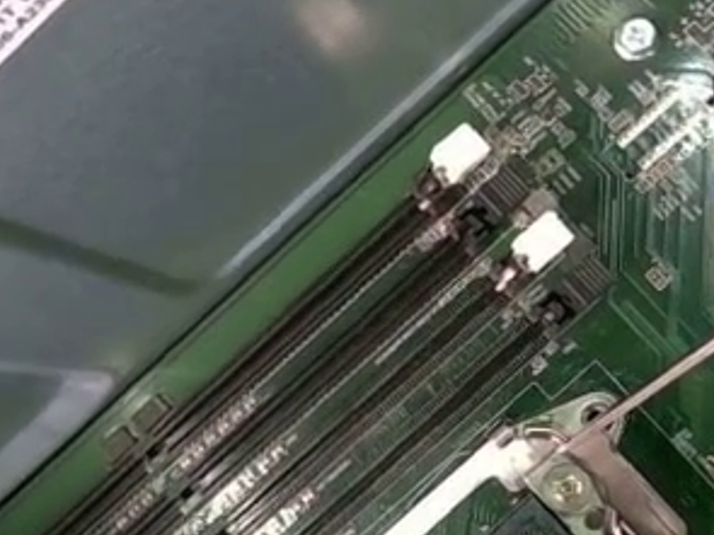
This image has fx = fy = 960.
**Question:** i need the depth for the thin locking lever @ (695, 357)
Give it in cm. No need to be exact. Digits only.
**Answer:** 15

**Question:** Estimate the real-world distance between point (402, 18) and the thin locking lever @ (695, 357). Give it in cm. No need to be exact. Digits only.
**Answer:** 7

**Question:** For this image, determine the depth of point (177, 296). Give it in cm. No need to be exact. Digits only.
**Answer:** 17

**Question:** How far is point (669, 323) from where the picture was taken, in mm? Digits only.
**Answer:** 170

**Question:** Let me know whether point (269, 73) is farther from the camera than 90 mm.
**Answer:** yep

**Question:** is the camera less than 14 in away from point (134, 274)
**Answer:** yep

